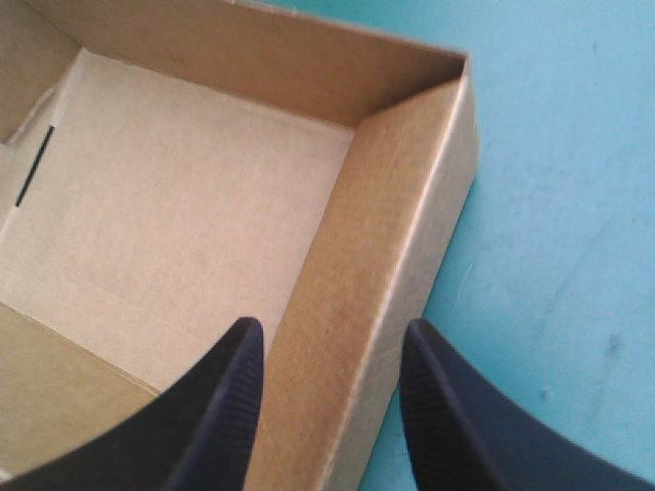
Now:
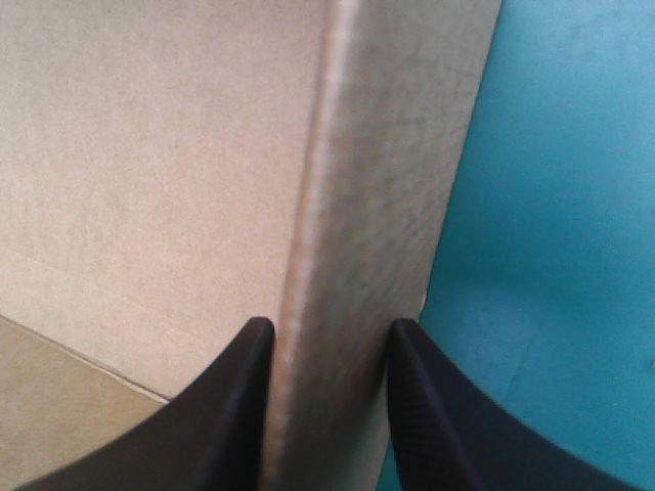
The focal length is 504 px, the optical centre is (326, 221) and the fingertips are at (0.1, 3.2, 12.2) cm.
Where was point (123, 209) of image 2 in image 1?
[205, 263]
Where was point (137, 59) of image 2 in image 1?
[247, 169]
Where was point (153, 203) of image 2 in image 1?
[230, 261]
